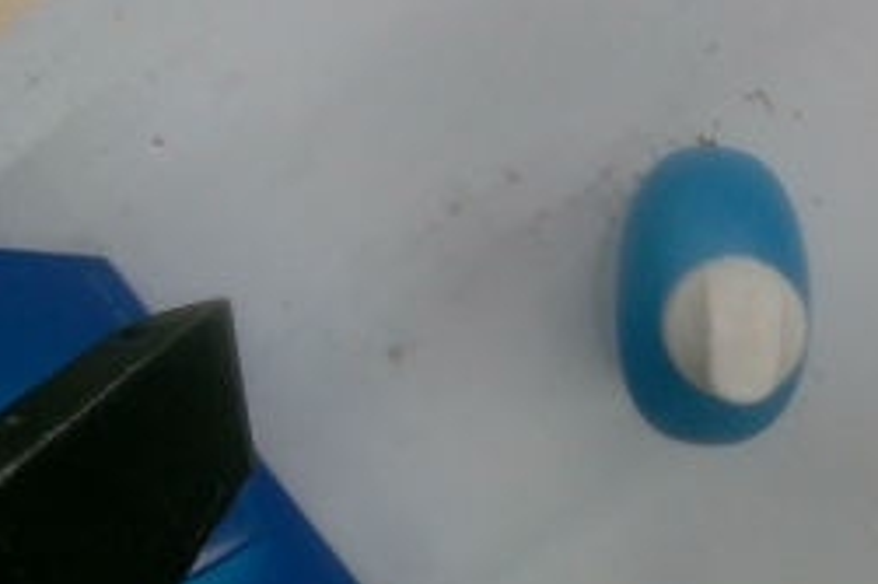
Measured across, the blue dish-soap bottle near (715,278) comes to 1.9 in.
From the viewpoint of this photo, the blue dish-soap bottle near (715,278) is 6.9 in away.
